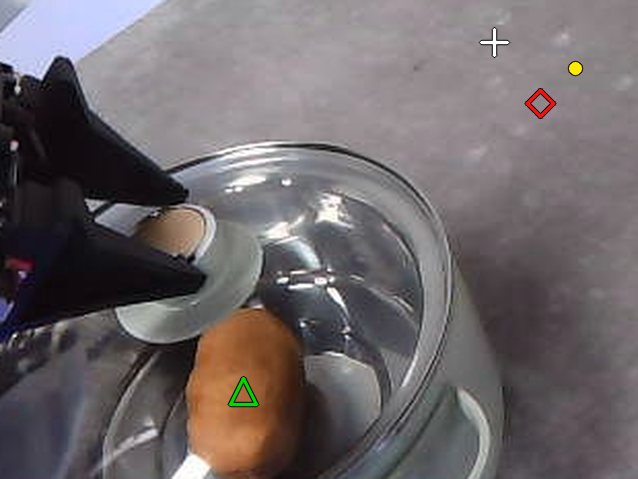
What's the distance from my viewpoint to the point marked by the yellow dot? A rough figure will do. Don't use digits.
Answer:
Seventy centimetres.
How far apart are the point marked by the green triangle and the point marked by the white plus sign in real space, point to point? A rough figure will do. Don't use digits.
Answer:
Forty-two centimetres.
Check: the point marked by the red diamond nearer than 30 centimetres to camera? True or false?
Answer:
False.
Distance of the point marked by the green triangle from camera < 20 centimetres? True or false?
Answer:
False.
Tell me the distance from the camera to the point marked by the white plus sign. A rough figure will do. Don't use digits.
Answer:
Seventy-five centimetres.
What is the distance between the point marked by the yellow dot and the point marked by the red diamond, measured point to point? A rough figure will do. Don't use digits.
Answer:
Five centimetres.
